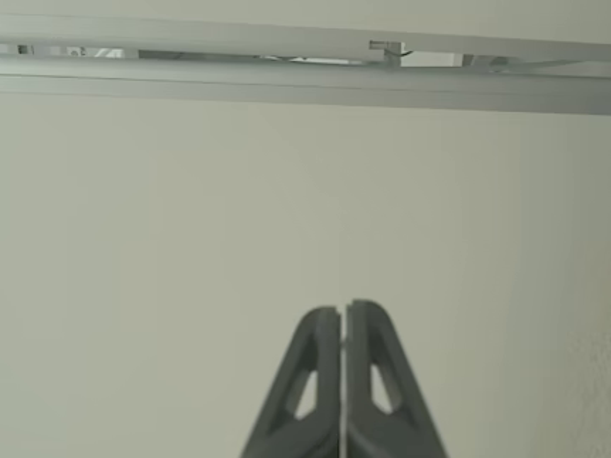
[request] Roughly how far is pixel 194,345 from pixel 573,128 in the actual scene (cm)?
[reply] 52.9 centimetres
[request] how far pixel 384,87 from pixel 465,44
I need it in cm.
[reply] 8.9 centimetres
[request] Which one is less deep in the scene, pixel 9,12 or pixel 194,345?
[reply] pixel 9,12
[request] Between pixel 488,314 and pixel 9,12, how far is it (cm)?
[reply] 62.0 centimetres
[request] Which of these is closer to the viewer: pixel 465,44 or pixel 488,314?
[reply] pixel 465,44
